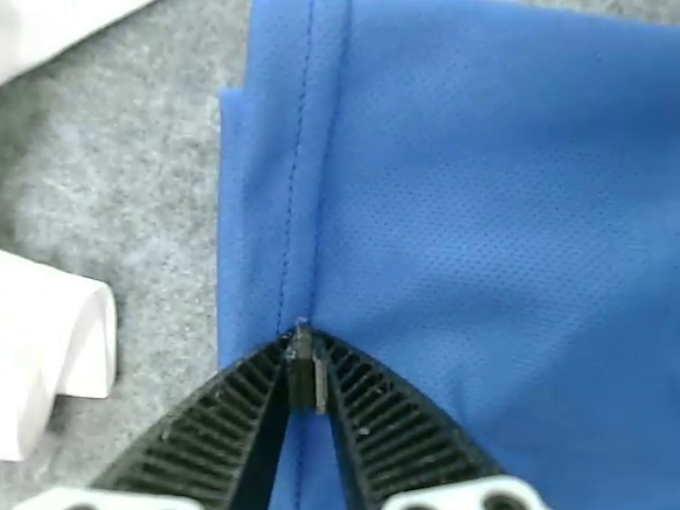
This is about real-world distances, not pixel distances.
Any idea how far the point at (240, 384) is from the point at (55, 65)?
8.3 cm
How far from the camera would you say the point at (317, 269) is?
12.5 cm
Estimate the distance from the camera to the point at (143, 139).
12.1 cm
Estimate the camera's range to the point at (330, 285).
12.6 cm
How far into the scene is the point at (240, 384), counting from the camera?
10.5 cm
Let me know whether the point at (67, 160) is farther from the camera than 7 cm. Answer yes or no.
yes
